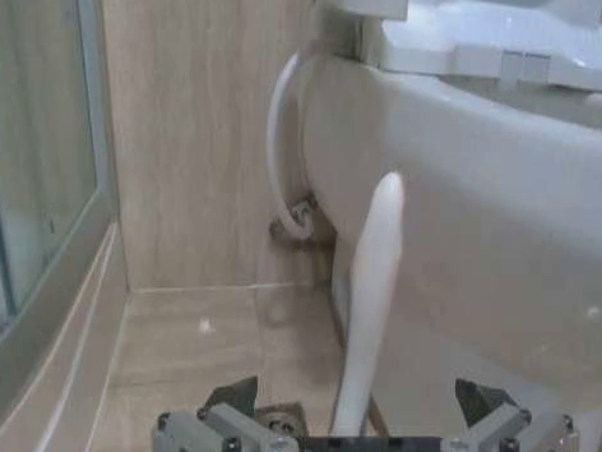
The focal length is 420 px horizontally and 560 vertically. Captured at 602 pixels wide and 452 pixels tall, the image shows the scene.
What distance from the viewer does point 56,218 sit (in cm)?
67.6

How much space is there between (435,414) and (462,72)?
1.151 feet

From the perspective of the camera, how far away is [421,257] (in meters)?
0.45

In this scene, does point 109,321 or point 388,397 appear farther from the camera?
point 109,321

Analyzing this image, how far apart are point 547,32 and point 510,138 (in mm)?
330

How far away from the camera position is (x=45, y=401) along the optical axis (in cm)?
54.9

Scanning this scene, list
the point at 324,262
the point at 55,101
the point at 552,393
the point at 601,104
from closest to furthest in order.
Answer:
the point at 552,393 → the point at 601,104 → the point at 55,101 → the point at 324,262

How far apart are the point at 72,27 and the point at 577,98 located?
82.2 centimetres

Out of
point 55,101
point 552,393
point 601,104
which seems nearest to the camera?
point 552,393

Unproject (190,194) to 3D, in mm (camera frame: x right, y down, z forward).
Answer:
(-232, -48, 910)

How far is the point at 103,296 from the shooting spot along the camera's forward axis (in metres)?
0.79

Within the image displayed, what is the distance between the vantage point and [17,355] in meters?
0.51

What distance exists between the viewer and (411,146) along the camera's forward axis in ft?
1.46

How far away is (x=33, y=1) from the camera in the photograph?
2.260 feet

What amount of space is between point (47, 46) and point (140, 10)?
168 millimetres

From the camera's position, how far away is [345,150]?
585 millimetres

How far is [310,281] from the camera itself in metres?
1.01

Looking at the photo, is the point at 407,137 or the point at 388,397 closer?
the point at 407,137

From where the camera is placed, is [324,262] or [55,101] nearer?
[55,101]

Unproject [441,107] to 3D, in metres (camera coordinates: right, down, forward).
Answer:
(0.143, -0.090, 0.413)

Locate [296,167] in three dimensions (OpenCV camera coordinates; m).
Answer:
(-0.008, -0.092, 0.893)

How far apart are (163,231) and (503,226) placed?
733 mm

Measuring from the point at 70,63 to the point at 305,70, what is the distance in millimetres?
409
